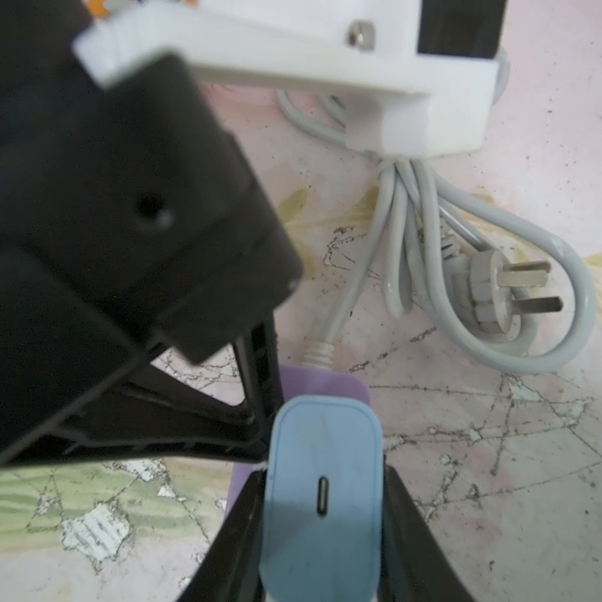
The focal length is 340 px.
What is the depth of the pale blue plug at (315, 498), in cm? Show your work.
Actual size ≈ 2.8 cm
Opposite edges: (265, 497), (381, 501)
Size in pixels = √((381 - 265)² + (501 - 497)²) = 116 px
Depth = focal length × actual size / size in pixels = 340 × 2.8 / 116 = 8.2 cm
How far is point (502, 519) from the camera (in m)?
0.144
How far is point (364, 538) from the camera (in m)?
0.079
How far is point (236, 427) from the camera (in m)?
0.103
